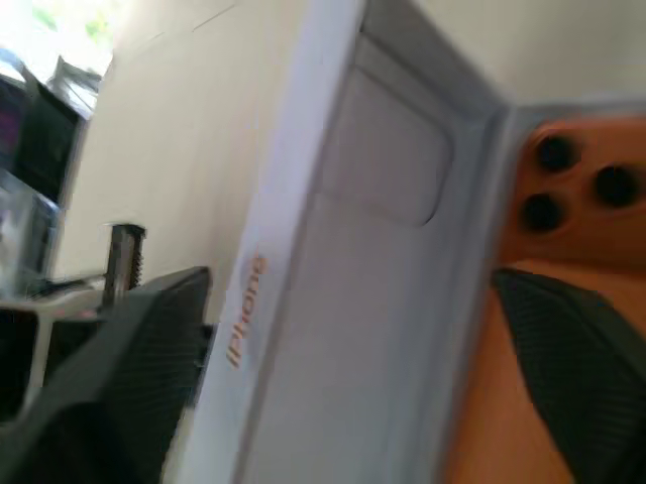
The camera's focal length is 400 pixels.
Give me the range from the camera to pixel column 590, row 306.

7.1 centimeters

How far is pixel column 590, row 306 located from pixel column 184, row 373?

7.8 centimeters

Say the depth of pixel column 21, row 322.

15.3 centimeters

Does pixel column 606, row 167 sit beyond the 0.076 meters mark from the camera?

yes

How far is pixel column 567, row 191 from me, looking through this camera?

12.0 centimeters

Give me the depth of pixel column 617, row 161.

11.3 centimeters

